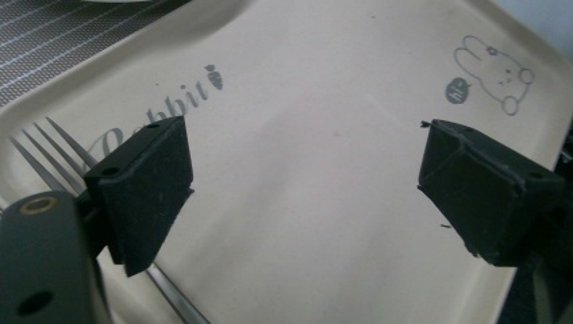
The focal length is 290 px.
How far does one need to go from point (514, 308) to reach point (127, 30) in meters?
0.317

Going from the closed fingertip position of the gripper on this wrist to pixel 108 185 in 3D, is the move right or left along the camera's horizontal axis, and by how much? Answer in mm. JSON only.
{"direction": "left", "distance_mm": 45}

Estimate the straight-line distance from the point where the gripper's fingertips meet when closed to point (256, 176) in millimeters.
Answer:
70

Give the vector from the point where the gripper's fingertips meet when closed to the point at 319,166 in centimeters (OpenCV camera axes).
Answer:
(1.6, 0.7, 7.6)

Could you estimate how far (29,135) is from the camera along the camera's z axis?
0.503 ft

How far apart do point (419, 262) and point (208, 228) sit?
12.5 cm

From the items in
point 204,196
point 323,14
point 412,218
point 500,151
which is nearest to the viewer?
point 500,151

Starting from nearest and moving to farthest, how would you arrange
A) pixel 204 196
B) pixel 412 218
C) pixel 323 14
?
1. pixel 204 196
2. pixel 412 218
3. pixel 323 14

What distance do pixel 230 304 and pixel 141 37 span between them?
169 mm

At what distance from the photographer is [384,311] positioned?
160mm

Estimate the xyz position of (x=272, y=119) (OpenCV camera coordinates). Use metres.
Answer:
(-0.009, -0.028, 0.189)

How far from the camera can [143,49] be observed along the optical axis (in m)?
0.186

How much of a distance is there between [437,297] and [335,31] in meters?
0.198

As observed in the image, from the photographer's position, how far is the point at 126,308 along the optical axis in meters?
0.133

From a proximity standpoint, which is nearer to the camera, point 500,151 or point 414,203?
point 500,151

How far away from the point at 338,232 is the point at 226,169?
2.95 inches

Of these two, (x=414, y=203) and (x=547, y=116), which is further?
(x=547, y=116)

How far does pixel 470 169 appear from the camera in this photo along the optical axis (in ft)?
0.263

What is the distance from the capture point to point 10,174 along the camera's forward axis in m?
0.144

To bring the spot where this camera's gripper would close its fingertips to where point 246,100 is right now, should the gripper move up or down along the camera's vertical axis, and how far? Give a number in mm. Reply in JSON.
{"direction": "up", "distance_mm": 35}

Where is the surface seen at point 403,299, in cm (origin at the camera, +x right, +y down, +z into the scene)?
(6.6, 7.7, 16.5)

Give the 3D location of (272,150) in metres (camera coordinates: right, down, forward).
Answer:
(-0.009, -0.007, 0.181)

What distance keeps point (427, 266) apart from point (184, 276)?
0.456 ft

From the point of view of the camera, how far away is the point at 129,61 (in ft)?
0.594

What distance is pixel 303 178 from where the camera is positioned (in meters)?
0.179

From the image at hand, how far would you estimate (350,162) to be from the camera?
0.190 meters
